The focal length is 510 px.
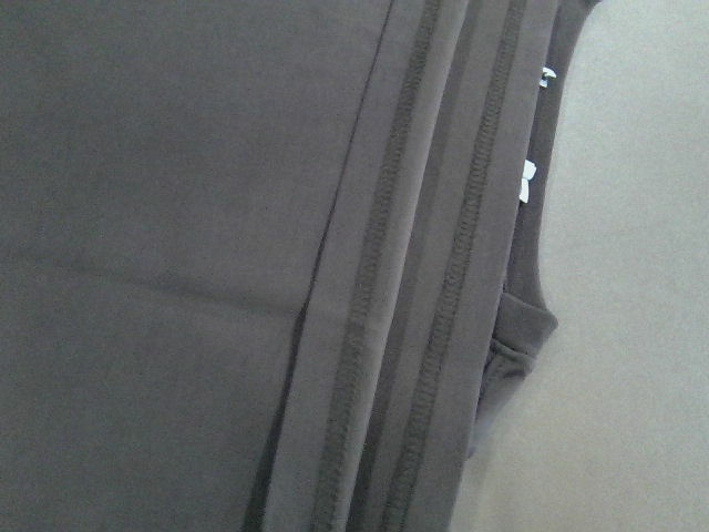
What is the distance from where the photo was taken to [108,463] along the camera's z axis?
14.8 centimetres

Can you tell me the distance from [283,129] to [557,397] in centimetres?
14.3

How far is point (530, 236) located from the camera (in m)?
0.21

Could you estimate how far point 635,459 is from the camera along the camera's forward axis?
194 millimetres

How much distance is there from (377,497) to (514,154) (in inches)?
5.64

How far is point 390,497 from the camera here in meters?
0.17

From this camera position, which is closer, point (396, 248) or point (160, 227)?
point (160, 227)

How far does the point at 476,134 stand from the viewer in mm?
212

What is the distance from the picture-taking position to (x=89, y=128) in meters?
0.17

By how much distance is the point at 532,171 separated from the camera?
0.21 metres

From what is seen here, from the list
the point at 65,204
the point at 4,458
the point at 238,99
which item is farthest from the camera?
the point at 238,99

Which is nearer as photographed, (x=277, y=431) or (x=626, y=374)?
(x=277, y=431)

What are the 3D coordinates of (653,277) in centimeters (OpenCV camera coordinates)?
(12.7, 0.6, 21.9)

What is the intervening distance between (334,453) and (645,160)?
0.624 ft

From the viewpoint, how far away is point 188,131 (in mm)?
180

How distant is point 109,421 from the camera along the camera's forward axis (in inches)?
5.94

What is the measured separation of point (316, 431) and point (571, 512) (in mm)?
97

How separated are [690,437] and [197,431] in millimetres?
189

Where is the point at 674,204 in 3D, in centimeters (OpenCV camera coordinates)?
(14.5, -2.7, 23.2)

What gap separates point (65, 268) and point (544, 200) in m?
0.18

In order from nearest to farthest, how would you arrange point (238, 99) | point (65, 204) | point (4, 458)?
point (4, 458) → point (65, 204) → point (238, 99)

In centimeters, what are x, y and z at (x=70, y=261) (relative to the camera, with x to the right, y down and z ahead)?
(-8.9, -0.1, 15.9)

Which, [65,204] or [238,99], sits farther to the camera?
[238,99]
